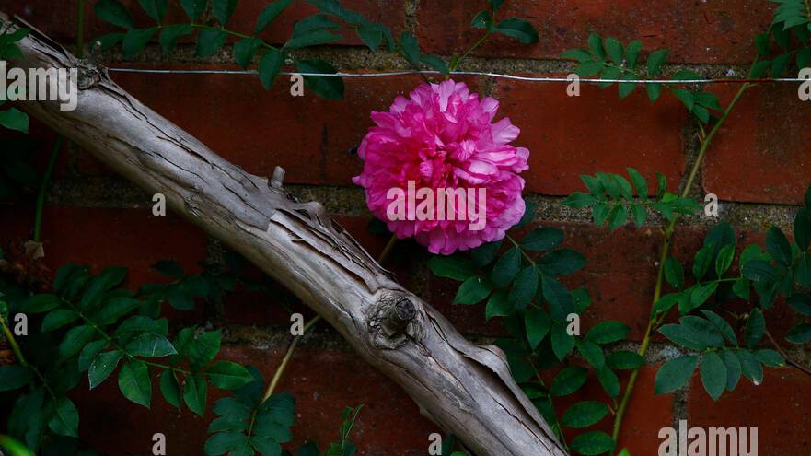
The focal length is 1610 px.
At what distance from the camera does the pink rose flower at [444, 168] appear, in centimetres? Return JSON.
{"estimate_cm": 83.4}
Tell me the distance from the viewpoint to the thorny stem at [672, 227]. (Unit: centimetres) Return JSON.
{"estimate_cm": 86.8}
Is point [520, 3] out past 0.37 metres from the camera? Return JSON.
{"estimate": true}
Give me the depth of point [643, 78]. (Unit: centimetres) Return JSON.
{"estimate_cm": 86.1}
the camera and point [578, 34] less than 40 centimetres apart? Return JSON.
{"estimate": false}
